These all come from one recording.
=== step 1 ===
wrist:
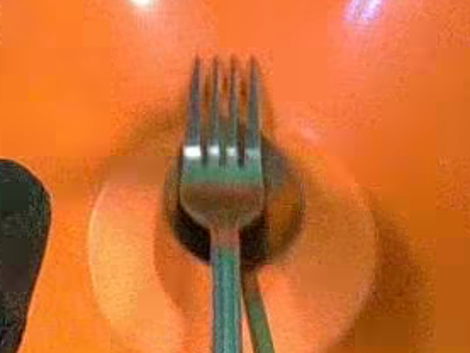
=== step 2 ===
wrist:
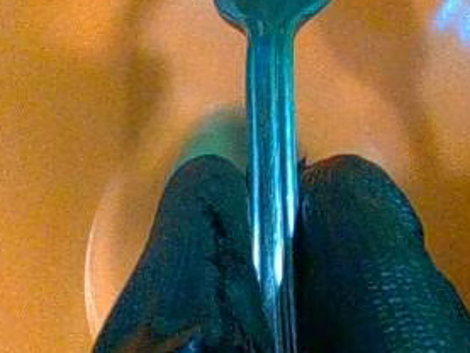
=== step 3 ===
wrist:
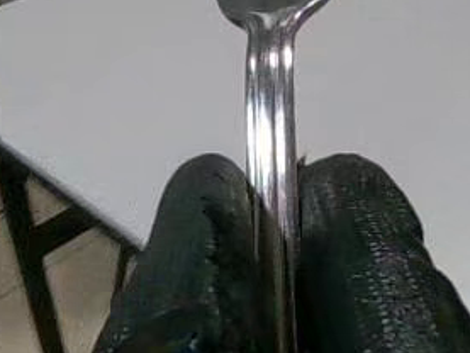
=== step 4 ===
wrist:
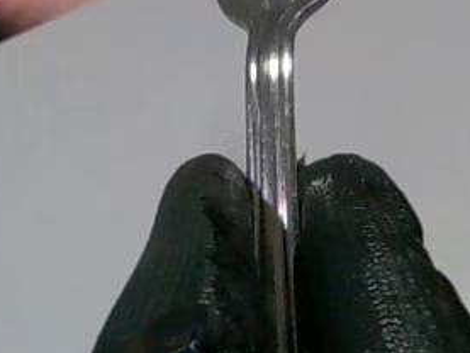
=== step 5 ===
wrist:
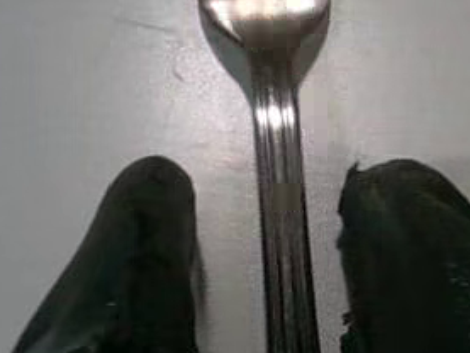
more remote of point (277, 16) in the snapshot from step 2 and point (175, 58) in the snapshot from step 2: point (175, 58) in the snapshot from step 2
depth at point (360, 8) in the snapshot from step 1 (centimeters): 21
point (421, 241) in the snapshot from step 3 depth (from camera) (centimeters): 8
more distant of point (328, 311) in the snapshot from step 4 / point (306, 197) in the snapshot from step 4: point (306, 197) in the snapshot from step 4
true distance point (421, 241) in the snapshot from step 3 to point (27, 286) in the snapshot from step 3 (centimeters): 67
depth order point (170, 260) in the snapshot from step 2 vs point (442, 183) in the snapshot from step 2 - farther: point (442, 183) in the snapshot from step 2
